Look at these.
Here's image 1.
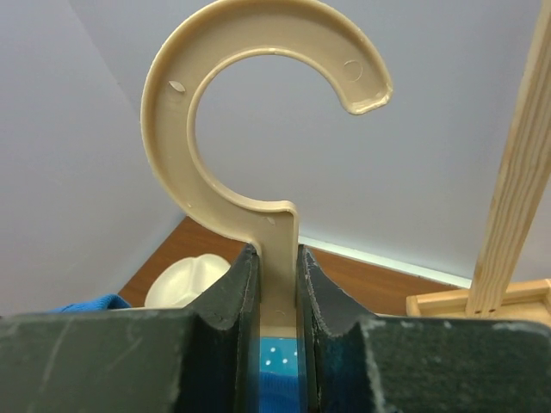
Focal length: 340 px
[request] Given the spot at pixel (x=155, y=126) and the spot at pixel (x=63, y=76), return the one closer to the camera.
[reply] spot at pixel (x=155, y=126)
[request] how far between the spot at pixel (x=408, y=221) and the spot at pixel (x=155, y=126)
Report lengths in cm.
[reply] 60.1
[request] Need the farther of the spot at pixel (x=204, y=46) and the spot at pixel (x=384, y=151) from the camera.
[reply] spot at pixel (x=384, y=151)
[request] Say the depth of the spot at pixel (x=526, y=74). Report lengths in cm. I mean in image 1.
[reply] 29.6
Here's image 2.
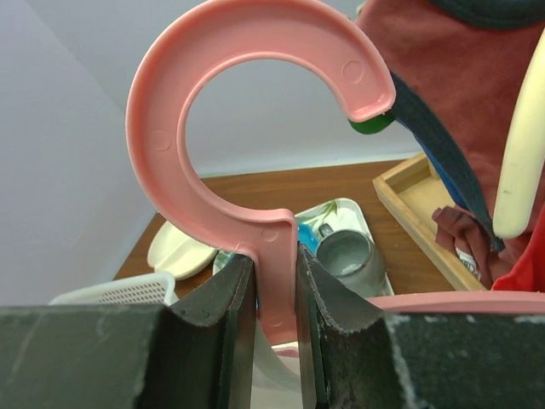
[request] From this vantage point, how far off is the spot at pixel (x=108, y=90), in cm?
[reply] 85.4
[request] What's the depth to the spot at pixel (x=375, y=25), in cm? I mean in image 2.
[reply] 16.0
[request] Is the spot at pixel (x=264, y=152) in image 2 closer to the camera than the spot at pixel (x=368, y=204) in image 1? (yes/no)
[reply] no
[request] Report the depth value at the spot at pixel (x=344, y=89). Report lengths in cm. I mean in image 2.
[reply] 10.4
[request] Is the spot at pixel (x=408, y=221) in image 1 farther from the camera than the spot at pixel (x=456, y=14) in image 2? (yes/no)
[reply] yes
